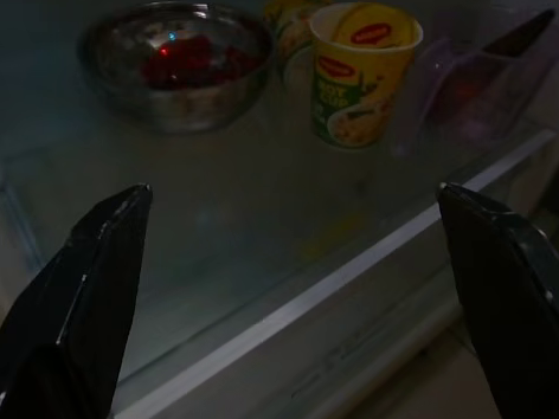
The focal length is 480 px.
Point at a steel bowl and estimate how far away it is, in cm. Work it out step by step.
Location: (116, 46)
Endpoints: (83, 68), (269, 68)
Apparent span = 269 - 83 = 186 px
Real span: about 16.4 cm
Distance from the camera = focal length * real span / apparent span = 480 * 16.4 / 186 = 42.3 cm
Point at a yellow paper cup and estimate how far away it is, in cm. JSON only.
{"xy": [355, 79], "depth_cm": 38.9}
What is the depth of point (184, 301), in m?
0.343
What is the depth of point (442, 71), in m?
0.400
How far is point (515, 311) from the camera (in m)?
0.077
